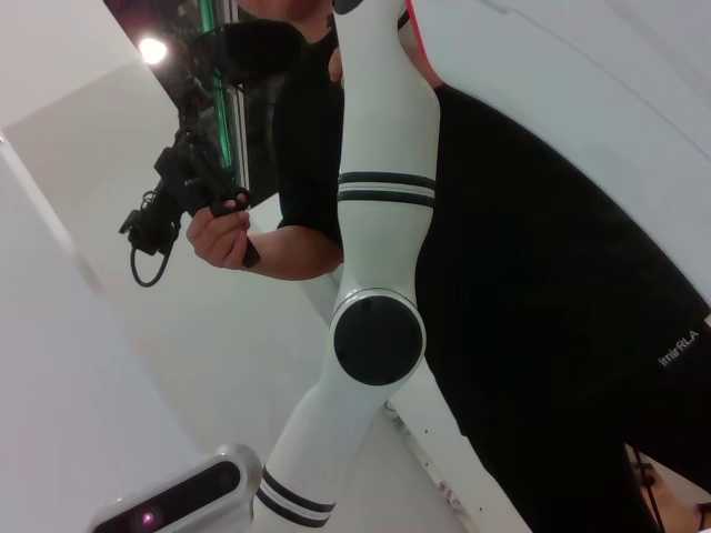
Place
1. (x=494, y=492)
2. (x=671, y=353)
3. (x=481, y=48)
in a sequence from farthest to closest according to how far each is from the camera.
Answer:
1. (x=494, y=492)
2. (x=671, y=353)
3. (x=481, y=48)

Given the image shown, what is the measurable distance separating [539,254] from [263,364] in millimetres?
982

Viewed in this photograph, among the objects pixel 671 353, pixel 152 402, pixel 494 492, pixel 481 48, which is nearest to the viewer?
pixel 481 48

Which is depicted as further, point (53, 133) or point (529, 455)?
point (53, 133)

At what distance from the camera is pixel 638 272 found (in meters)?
0.95

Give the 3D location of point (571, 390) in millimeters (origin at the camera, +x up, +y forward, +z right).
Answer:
(-178, 1005, 330)

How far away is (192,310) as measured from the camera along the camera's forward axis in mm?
1753

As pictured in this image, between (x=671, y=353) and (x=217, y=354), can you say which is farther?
(x=217, y=354)

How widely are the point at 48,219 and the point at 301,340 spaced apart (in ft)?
3.53

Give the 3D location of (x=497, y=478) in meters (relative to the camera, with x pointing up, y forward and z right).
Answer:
(-0.364, 1.190, 0.260)

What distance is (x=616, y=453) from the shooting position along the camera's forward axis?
42.76 inches

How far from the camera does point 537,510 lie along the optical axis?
3.748ft

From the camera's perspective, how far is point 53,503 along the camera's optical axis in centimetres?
71.3

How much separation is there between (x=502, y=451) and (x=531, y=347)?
0.789 feet

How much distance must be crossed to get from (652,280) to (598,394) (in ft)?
0.64

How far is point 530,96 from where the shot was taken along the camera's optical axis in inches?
13.37

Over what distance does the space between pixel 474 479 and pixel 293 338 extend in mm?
595

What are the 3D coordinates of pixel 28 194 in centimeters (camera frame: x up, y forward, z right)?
(8.7, 78.4, -36.7)

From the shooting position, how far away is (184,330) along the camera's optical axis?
172.9cm

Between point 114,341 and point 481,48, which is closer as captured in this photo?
point 481,48

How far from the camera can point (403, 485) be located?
71.10 inches

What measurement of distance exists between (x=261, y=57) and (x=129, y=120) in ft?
2.60

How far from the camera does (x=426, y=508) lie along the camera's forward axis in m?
1.80
